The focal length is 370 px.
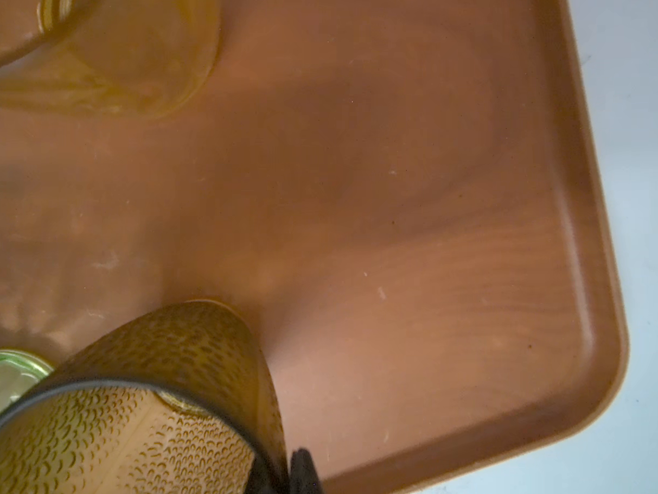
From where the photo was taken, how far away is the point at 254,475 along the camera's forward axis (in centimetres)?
7.9

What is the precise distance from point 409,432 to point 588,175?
12.1 cm

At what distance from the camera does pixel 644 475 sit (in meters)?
0.191

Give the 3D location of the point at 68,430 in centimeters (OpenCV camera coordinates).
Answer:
(-7.5, 5.0, 9.5)

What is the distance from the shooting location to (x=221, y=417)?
72mm

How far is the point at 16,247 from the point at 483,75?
0.637 ft

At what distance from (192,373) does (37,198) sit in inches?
4.33

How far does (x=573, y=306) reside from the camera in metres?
0.168

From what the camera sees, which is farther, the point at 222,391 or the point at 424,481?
the point at 424,481

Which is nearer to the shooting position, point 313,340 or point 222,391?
point 222,391

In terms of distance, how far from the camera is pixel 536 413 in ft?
0.569

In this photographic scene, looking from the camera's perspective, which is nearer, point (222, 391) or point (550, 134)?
point (222, 391)

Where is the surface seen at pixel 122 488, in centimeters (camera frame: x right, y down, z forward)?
(-6.8, 7.4, 11.0)

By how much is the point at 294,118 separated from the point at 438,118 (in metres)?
0.055

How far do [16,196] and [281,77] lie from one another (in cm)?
11.3

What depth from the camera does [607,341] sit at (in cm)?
16.6

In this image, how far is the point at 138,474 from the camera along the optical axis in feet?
0.384

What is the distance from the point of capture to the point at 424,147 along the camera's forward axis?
0.491 feet

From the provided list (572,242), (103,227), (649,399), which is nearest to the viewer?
(103,227)

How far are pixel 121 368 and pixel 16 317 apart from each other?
11.0 cm

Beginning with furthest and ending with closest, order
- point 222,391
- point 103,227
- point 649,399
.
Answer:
point 649,399, point 103,227, point 222,391

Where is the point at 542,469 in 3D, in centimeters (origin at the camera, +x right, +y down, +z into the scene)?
(9.9, 9.9, 18.4)

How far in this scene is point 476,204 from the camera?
0.156 metres
